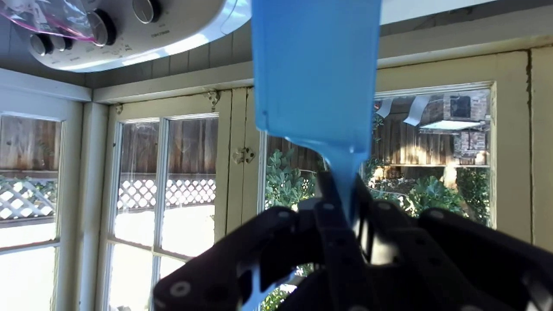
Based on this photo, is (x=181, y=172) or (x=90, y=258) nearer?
(x=181, y=172)

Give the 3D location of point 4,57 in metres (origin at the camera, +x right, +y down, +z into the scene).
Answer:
(-0.872, -0.314, 1.006)

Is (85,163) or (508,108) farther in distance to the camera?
(85,163)

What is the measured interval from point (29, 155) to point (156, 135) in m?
0.516

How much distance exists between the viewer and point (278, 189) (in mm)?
794

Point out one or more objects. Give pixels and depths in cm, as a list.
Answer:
- scoop (317,73): 13.9 cm

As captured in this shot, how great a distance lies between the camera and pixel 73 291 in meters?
1.177

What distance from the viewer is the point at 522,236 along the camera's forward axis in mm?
521

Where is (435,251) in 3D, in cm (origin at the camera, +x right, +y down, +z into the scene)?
(4.6, 2.8, 9.3)

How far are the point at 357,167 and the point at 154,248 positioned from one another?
1016 mm

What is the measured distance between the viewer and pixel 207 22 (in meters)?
0.539

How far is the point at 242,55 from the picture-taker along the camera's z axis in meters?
0.859

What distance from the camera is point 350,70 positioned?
137 millimetres

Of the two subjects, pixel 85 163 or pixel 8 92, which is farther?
pixel 85 163

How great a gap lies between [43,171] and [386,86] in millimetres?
1246

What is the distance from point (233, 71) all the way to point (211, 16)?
0.972 ft

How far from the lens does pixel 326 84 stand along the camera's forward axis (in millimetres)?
140

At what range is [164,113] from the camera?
101.8 centimetres
